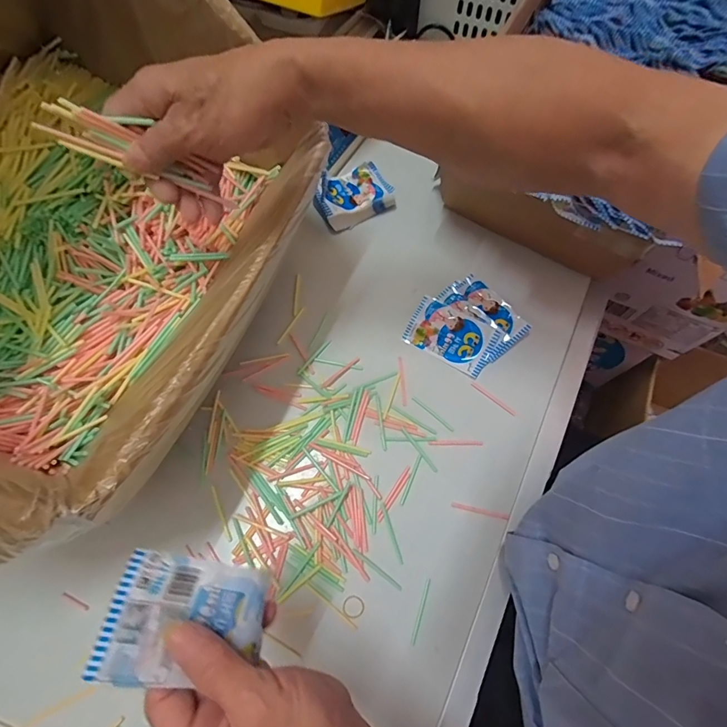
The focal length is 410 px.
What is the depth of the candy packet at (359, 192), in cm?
58.8
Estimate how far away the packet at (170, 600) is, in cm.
24.4
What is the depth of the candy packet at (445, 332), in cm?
50.5
